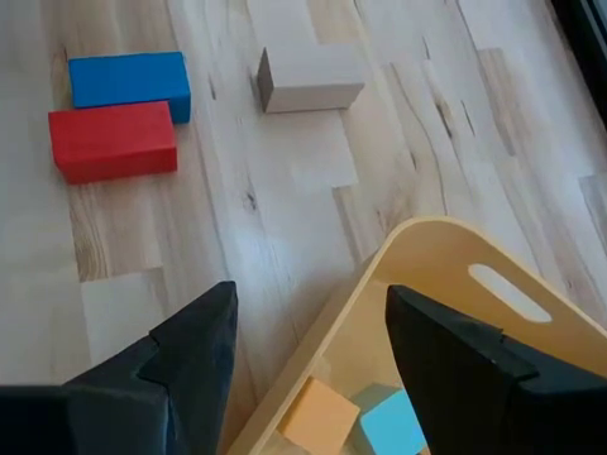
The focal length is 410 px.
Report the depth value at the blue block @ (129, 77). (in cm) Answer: About 21.4 cm from the camera.
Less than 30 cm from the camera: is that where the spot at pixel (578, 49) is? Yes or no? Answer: No.
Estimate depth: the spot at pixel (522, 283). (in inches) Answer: 7.7 in, roughly.
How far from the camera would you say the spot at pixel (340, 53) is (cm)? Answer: It's roughly 25.6 cm from the lens.
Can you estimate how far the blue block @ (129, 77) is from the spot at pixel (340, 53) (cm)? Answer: Best guess: 12.7 cm.
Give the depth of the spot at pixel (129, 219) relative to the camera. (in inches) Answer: I'd estimate 8.8 in.
